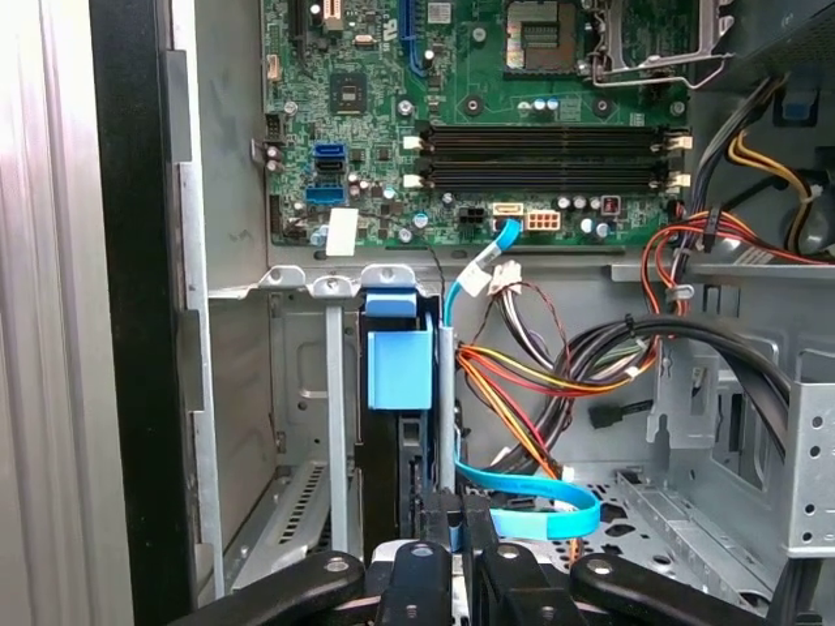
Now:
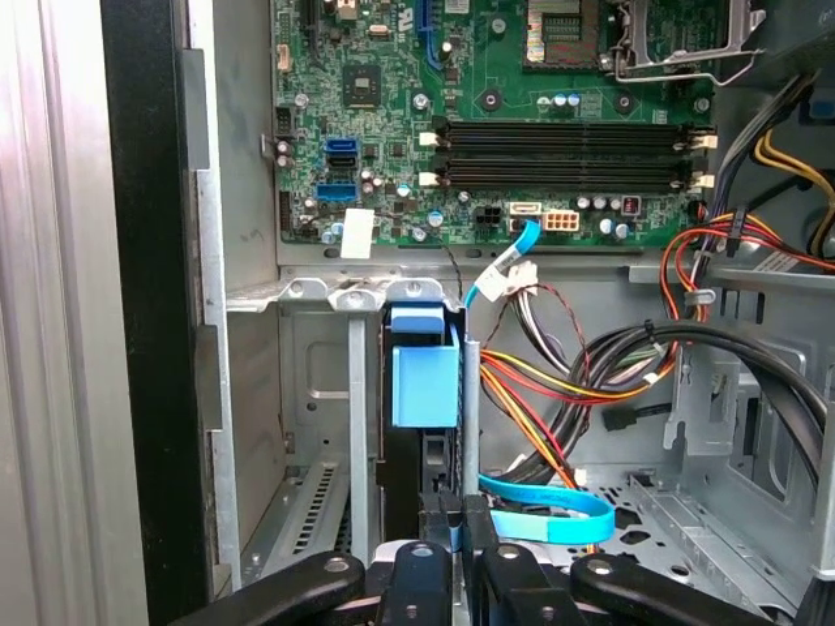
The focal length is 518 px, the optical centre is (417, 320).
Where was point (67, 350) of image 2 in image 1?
[63, 352]
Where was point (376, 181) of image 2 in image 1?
[362, 184]
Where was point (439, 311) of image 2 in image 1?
[412, 296]
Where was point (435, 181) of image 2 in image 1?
[419, 183]
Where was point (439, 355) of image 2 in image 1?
[413, 339]
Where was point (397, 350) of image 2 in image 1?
[372, 334]
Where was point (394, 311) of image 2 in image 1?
[369, 296]
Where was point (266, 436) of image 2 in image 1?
[255, 432]
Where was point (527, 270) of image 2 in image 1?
[511, 269]
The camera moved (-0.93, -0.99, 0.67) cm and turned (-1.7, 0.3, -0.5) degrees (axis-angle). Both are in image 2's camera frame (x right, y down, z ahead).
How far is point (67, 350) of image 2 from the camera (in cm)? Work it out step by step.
Same point in image 1: (63, 352)
Lens distortion: small
Corrected for the turn = (63, 352) rotated by (1.7, -0.3, 0.5) degrees = (59, 334)
Shift in y = 334 − 350 = -16 px
Pixels from centre = 334 − 320 = 14 px
Depth = (focal length × move down − pixels from centre × move ahead) ÷ shift = (518 × (-0.99) − 14 × 0.67) ÷ (-16) = (-512.82 − 9.38) ÷ (-16) = -522.2 ÷ (-16) = 32.6 cm
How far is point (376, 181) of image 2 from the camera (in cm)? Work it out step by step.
Same point in image 1: (362, 184)
Lens distortion: small
Corrected for the turn = (362, 184) rotated by (1.7, -0.3, 0.5) degrees = (360, 167)
Shift in x = 360 − 376 = -16 px
Pixels from centre = 360 − 417 = -57 px
Depth = (focal length × move right − pixels from centre × move ahead) ÷ shift = (518 × (-0.93) − (-57) × 0.67) ÷ (-16) = (-481.74 − (-38.19)) ÷ (-16) = -443.55 ÷ (-16) = 27.7 cm
